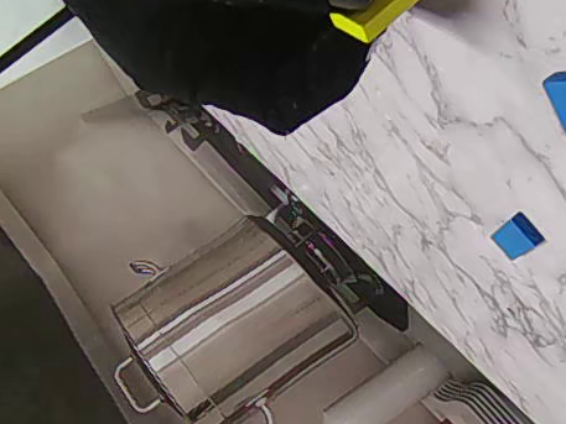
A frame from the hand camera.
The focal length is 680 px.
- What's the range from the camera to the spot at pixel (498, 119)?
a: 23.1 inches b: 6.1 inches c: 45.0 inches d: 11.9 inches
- d
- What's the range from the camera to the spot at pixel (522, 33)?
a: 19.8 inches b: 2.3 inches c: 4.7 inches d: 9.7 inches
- d
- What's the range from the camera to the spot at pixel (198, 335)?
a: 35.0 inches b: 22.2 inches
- a
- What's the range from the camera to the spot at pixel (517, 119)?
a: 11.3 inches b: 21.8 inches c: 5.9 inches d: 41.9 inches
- a
